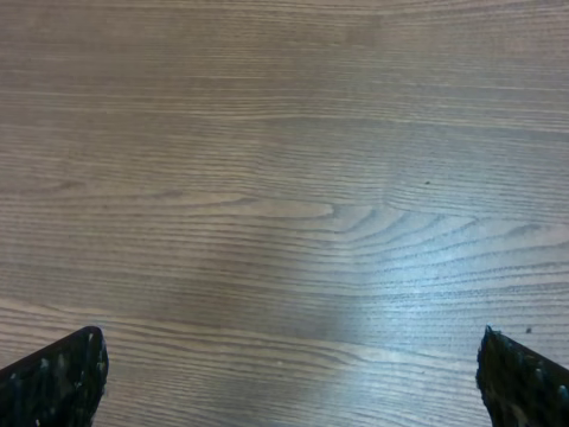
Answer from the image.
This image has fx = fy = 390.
**How far back from the lens is the spot at <451, 350>? Answer in a sentence.**
The range from the camera to the spot at <451, 350> is 32.3 cm.

**depth from camera for the spot at <205, 109>
Answer in a sentence.**
Seen from the camera, the spot at <205, 109> lies at a depth of 39.7 cm.

**What's the distance between the spot at <210, 151> and the spot at <231, 115>? Answer in a sentence.**
The spot at <210, 151> and the spot at <231, 115> are 4.3 cm apart.

